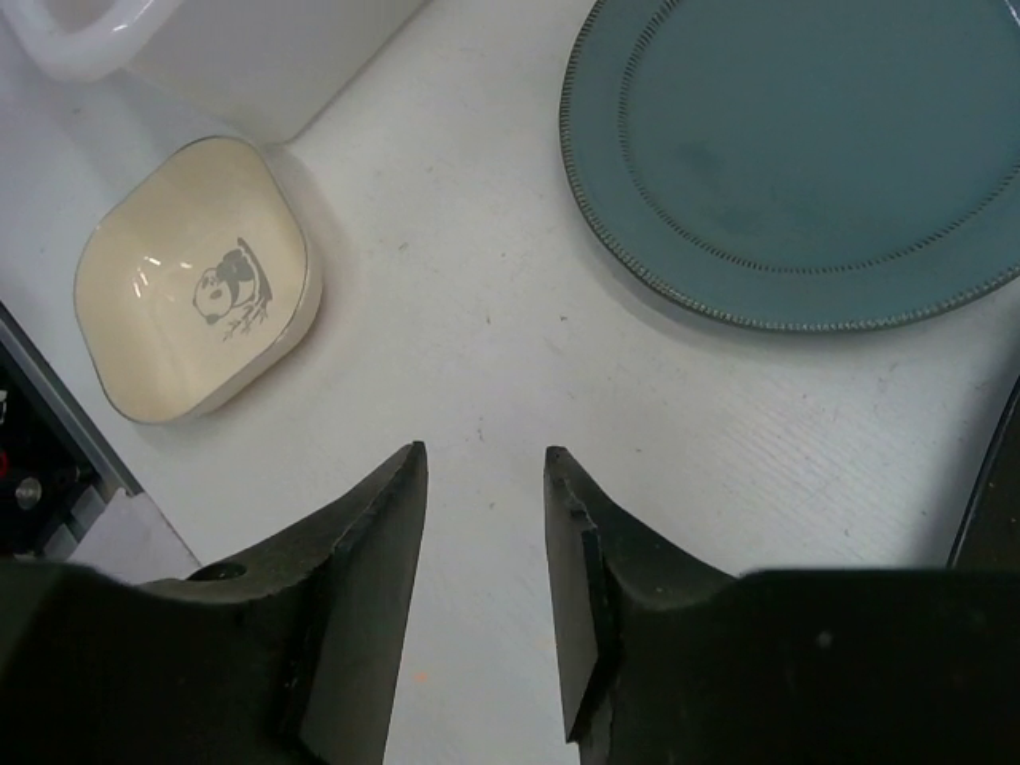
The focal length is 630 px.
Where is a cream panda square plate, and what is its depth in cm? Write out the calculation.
Location: (200, 278)
Edges: (87, 340), (297, 223)
Apparent span = √((297 − 87)² + (340 − 223)²) = 240 px
Real span ≈ 13.5 cm
Distance = focal length × real span ÷ apparent span = 630 × 13.5 ÷ 240 = 35.4 cm
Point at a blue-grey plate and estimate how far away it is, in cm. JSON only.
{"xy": [799, 166], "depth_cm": 26.6}
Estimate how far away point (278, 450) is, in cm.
33.5
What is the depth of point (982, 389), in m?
0.24
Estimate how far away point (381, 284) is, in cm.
33.2
